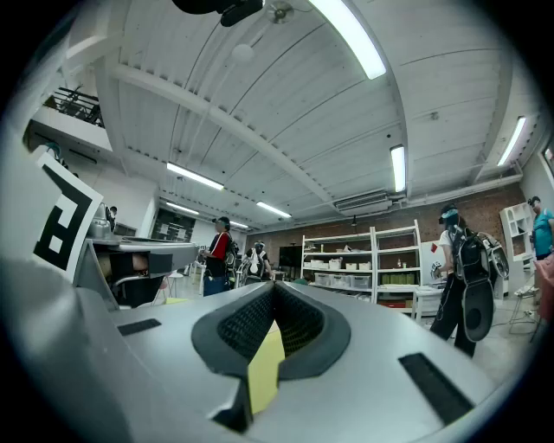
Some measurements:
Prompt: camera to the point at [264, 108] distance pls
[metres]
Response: approximately 1.411 m

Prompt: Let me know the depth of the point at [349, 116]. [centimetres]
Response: approximately 133.8 cm

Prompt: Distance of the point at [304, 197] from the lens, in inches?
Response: approximately 141.3 in

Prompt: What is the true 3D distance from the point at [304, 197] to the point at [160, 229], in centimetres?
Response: approximately 564.6 cm

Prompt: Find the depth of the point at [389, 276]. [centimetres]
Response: approximately 224.1 cm

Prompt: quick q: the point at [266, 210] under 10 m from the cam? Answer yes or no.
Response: yes

